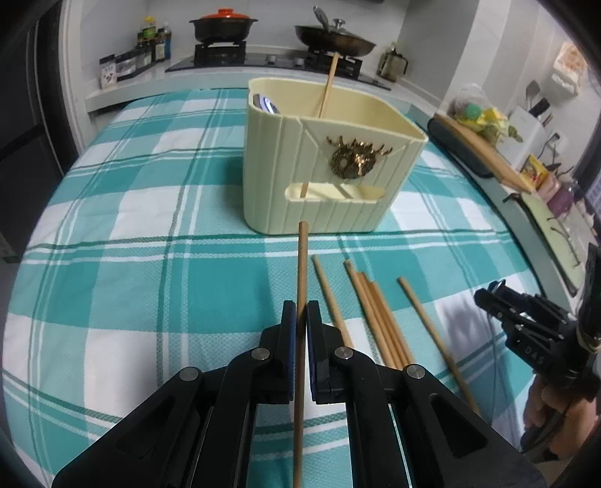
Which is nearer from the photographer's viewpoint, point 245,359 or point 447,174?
point 245,359

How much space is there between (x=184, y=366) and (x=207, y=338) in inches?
1.18

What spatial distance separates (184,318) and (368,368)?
14.9 cm

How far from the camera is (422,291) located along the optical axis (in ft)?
0.72

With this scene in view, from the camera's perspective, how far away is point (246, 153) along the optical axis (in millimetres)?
175

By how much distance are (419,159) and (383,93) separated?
0.33 m

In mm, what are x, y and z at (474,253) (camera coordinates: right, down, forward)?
(267, 8, 278)

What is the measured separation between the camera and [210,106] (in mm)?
411

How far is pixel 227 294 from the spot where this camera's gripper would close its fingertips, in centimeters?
7.9

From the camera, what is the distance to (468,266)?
0.850ft

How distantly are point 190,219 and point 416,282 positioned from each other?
0.25 meters

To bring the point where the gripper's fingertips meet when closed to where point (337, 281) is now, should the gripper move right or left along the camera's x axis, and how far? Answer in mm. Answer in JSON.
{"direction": "right", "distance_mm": 36}

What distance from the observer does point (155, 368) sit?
0.13 metres

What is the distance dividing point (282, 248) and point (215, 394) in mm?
166

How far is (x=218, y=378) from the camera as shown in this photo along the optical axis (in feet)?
0.23

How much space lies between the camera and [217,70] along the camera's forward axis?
0.46 m

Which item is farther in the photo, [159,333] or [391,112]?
[391,112]

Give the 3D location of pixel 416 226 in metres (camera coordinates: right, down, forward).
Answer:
(0.157, -0.029, 0.282)

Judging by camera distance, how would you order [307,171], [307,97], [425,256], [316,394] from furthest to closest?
[425,256] → [307,97] → [307,171] → [316,394]

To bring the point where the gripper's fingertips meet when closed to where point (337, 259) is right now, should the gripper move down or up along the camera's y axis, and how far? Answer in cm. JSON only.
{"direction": "up", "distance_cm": 2.4}

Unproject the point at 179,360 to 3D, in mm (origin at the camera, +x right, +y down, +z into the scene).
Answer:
(-89, 84, 143)

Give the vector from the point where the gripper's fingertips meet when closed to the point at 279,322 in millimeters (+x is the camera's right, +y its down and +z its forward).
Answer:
(-15, 24, 48)

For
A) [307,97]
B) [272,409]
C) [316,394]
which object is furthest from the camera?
[307,97]

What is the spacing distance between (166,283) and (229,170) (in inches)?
6.65

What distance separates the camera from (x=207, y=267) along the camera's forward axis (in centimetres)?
19.5

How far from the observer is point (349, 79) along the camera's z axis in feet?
1.94

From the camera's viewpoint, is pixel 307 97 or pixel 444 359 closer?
pixel 444 359
